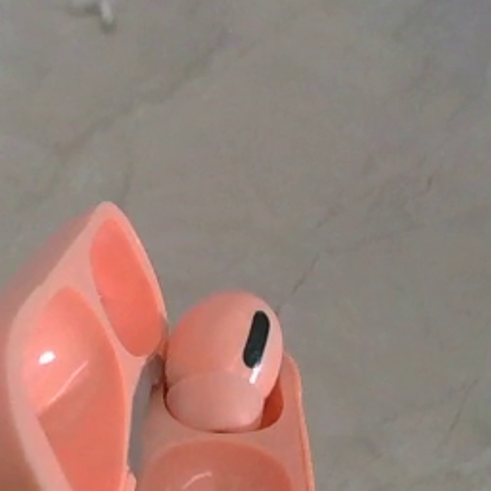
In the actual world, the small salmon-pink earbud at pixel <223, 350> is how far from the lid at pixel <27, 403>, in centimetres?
approx. 3.7 centimetres

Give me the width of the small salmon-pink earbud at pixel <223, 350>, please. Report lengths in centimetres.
approx. 1.5 centimetres

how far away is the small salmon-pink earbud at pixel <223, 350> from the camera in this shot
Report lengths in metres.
approx. 0.091 metres

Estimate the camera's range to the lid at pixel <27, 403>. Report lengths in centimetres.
approx. 5.7 centimetres

